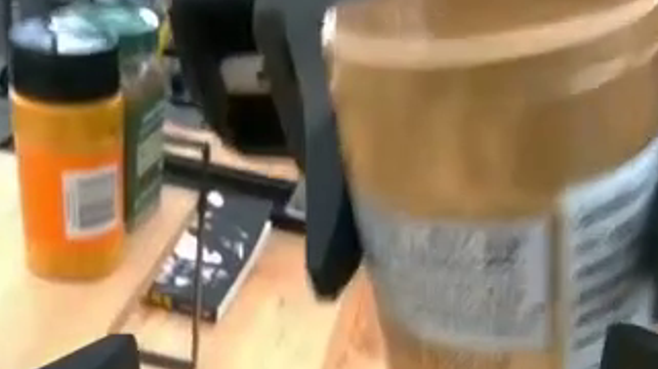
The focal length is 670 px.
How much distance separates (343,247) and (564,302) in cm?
4.2

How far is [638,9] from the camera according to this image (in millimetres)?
103

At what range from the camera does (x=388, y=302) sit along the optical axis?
0.131 metres

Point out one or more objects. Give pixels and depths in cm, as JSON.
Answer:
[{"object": "jar", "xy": [519, 224], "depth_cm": 11.0}, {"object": "lid", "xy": [505, 29], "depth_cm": 10.7}]

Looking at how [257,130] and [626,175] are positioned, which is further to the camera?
[257,130]

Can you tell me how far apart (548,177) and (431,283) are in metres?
0.029

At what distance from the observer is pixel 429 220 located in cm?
11.5

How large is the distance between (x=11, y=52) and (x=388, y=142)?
0.725ft

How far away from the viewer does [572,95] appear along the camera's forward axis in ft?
0.334

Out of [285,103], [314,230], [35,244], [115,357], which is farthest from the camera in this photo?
[35,244]

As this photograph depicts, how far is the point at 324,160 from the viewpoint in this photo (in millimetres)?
140

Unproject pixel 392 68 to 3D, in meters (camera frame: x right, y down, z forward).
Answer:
(0.010, -0.018, 0.106)

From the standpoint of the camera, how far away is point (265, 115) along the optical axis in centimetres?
21.8

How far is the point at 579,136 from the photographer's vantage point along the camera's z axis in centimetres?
10.5

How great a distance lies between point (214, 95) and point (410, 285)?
106mm

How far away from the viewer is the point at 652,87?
4.28 inches

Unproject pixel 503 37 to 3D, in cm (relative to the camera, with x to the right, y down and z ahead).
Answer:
(2.5, -2.1, 10.0)

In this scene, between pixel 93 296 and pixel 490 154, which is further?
pixel 93 296
